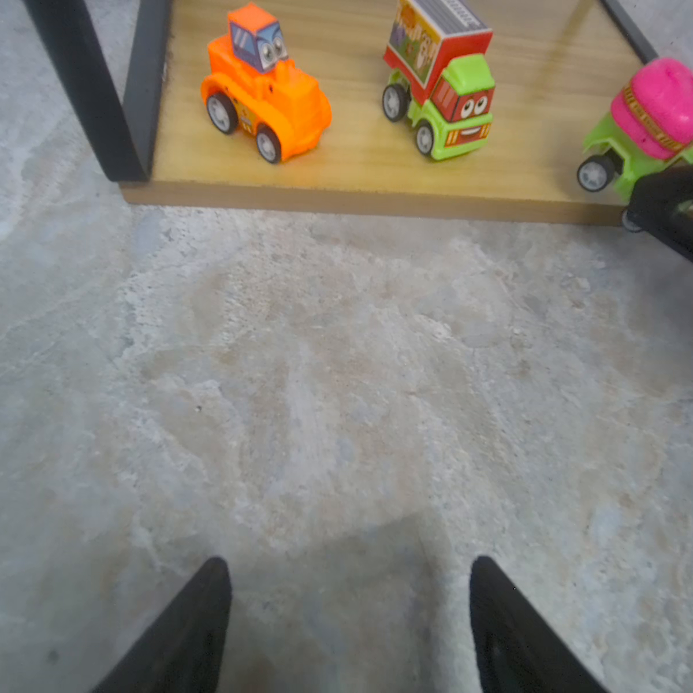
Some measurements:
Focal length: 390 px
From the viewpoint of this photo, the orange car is 13.6 cm away.
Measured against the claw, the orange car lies left.
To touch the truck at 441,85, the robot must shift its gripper 3.7 cm right, 10.7 cm up and 11.5 cm forward.
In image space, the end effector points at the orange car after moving up.
